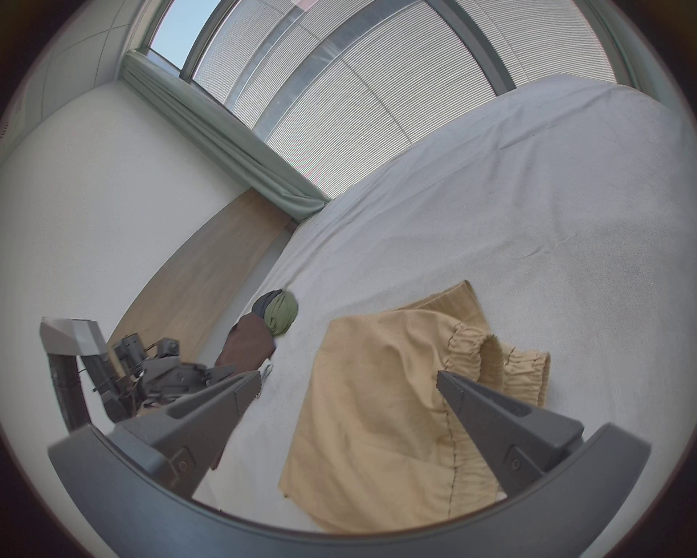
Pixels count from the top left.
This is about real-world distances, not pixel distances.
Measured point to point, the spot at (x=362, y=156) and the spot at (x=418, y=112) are 0.424 m apart.
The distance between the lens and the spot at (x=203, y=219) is 0.944 m.
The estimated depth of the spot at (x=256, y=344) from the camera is 0.448 m.
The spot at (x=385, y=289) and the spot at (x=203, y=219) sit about 1.202 m from each other.
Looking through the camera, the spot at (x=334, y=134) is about 0.965 m away.
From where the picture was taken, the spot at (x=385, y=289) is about 0.286 m away.
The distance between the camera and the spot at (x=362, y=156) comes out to 1.044 m.
